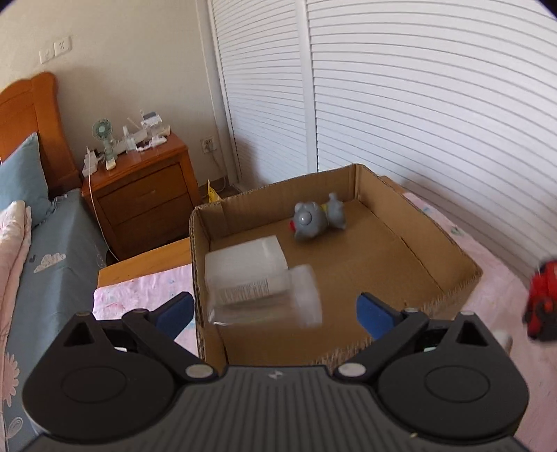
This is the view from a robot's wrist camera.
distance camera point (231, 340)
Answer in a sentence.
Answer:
The depth is 23.7cm.
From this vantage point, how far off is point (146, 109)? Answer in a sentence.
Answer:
Point (146, 109) sits about 109.4cm away.
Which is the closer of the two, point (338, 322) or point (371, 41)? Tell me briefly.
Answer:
Going with point (338, 322).
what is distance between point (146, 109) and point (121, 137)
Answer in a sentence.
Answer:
My estimate is 19.0cm.
